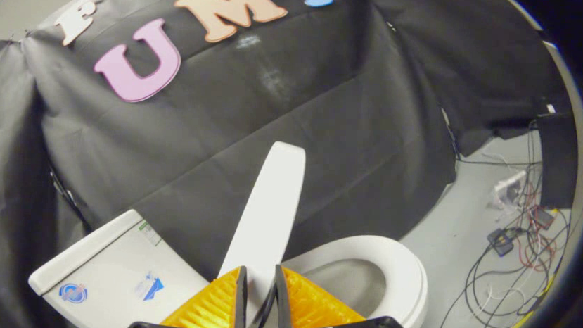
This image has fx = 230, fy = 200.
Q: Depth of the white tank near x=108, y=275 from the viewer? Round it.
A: Approximately 0.23 metres.
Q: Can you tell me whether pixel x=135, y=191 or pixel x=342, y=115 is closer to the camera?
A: Going with pixel x=135, y=191.
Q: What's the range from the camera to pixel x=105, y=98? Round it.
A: It's roughly 0.56 metres from the lens.
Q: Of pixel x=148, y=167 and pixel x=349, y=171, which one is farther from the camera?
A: Pixel x=349, y=171, it's more distant.
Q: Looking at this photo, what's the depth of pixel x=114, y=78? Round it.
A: Close to 0.55 metres.
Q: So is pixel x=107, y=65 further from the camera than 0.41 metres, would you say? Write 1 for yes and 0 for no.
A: 1
